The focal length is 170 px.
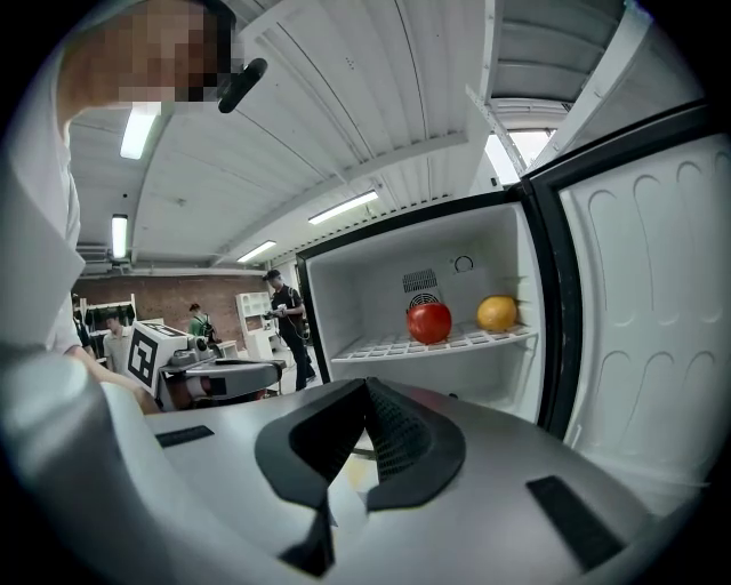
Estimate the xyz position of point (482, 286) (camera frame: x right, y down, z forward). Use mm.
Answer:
(293, -16, 387)

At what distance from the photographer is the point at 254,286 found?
4299 millimetres

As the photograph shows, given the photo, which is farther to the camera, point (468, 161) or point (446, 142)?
point (468, 161)

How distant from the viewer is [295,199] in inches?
94.64

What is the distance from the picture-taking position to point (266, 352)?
387.8cm

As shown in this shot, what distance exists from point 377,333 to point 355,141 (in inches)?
85.91

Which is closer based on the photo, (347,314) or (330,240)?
(330,240)

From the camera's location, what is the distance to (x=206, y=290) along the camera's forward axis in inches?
126.59

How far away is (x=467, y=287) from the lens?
0.401m

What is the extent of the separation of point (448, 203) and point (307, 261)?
0.259 m

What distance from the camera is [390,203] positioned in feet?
10.887

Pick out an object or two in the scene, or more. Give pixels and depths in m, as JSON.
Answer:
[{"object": "red fruit", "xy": [430, 322], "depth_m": 0.269}]

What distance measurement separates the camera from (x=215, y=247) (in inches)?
118.85

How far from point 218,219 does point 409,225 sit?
3.402m

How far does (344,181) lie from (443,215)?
227.4 cm

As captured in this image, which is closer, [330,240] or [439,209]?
[439,209]

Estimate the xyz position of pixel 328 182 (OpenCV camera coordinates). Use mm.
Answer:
(-541, -1582, 2197)

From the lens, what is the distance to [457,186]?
287.8cm
